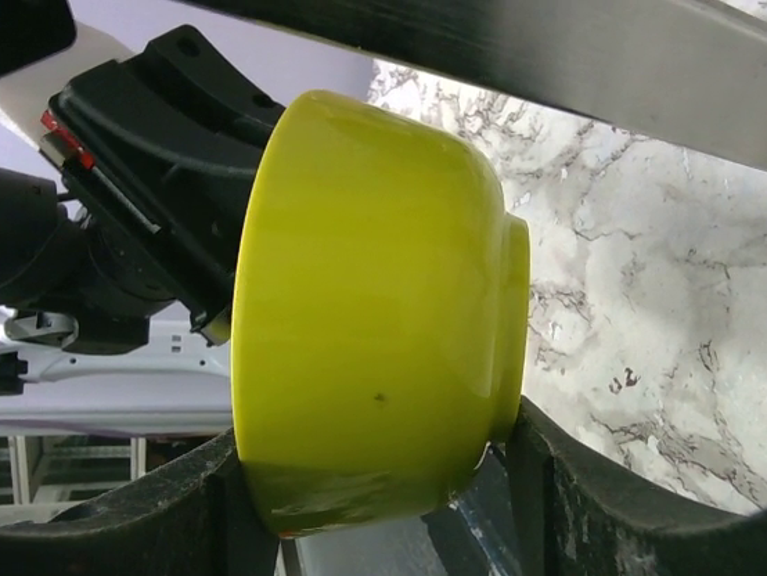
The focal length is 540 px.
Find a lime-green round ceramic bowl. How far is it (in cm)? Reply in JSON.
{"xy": [381, 316], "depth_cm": 9.6}
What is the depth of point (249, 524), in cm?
9.9
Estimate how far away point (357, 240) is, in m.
0.096
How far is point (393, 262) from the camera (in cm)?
9.7
